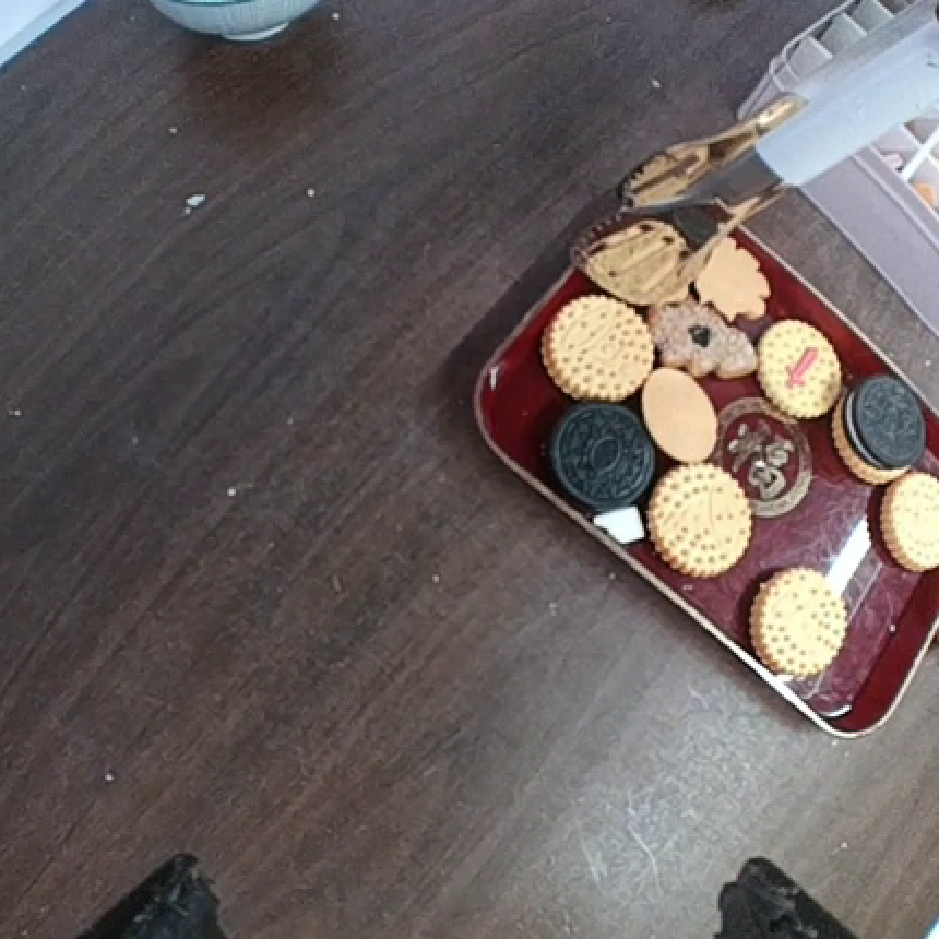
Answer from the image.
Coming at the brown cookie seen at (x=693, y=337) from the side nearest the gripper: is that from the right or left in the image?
Left
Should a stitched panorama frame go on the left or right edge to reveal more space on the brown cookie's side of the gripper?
Right
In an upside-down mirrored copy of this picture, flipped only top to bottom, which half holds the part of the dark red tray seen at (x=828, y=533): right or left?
Right
